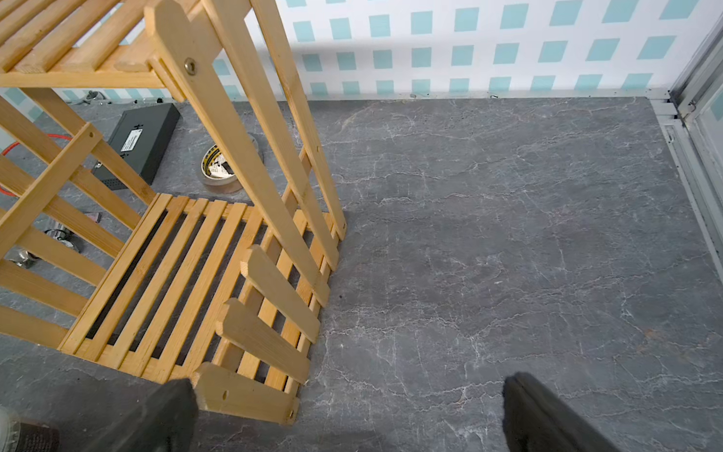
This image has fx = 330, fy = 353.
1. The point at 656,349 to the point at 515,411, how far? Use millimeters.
311 mm
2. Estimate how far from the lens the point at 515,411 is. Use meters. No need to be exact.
0.09 m
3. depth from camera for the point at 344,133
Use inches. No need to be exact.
20 in
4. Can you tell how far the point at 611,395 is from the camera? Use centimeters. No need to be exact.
29 cm
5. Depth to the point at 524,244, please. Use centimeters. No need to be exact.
37 cm
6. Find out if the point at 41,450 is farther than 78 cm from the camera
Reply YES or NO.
NO
